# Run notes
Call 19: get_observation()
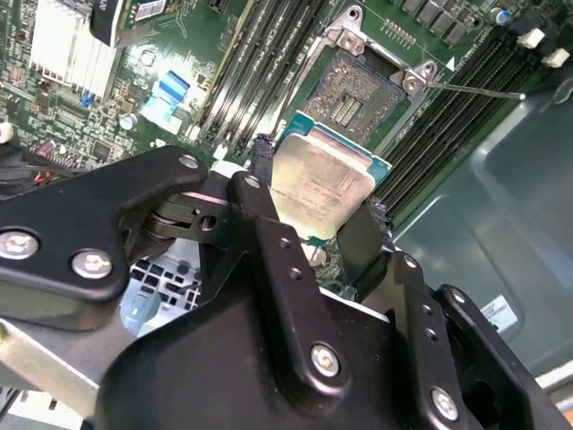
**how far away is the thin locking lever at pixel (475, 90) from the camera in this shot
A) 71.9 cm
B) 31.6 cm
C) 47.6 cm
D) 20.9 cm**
D

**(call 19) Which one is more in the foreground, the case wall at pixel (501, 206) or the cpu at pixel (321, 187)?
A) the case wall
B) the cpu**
B

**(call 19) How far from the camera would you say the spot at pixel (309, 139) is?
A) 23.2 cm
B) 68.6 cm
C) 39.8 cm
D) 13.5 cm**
D

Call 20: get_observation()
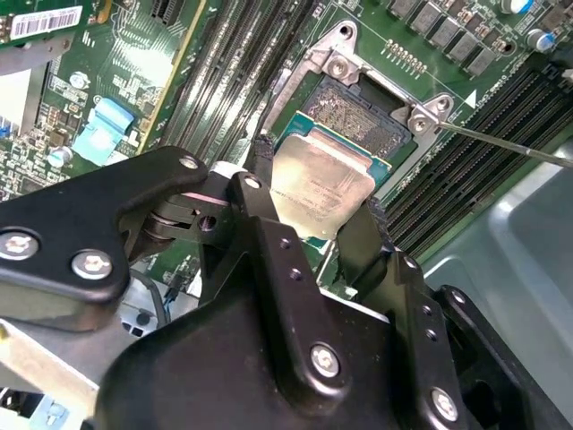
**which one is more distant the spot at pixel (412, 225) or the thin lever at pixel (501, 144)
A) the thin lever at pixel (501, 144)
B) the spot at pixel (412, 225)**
B

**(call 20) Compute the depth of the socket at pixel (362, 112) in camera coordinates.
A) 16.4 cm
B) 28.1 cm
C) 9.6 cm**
A

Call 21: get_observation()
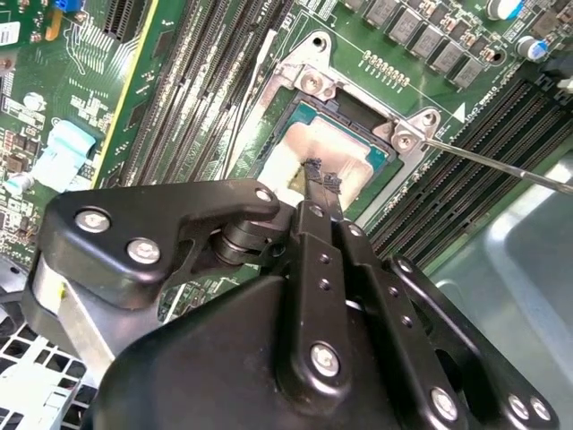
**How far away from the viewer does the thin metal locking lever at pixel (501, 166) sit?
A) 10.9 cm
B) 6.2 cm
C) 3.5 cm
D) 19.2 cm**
A

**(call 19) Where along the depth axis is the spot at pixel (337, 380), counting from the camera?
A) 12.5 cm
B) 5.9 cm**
B

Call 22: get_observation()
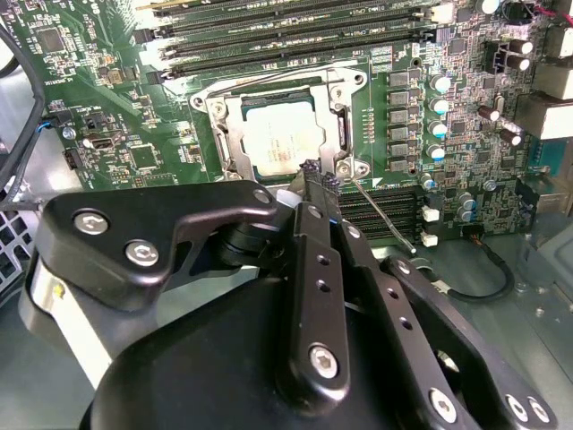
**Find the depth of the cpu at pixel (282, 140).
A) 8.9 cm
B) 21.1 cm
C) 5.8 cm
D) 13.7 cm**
B

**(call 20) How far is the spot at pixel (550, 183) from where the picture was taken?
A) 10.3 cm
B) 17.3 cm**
B

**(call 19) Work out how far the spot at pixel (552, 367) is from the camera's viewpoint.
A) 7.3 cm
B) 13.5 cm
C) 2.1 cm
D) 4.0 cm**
B

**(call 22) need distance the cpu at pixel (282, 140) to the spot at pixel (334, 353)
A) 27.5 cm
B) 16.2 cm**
B

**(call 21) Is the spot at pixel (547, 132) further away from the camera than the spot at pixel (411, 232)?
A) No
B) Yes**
A

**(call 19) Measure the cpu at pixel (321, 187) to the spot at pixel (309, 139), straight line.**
2.1 cm

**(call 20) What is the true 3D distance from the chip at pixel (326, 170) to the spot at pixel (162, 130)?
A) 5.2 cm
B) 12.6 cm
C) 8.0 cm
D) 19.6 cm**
C

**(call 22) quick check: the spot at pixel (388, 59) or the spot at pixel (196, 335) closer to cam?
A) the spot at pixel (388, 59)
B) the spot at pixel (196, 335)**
B

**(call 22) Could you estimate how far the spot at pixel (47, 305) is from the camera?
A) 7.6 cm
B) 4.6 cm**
A

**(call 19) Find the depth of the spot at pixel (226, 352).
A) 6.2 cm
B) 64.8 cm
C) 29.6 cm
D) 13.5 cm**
A

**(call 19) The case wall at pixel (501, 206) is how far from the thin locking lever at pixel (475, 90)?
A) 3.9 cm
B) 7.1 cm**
B

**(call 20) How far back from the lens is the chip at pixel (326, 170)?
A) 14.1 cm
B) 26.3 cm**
A

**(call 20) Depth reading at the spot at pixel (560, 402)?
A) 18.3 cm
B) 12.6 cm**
B

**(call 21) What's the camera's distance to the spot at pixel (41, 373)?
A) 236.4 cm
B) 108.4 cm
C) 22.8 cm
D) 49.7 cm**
C

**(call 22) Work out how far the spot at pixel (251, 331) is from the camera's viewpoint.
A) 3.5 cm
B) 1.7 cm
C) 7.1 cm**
C

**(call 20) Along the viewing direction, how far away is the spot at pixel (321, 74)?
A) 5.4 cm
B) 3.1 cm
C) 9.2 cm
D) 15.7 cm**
D

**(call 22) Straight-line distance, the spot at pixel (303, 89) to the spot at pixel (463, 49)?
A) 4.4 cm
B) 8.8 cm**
B

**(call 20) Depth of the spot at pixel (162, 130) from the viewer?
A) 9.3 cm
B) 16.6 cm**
B

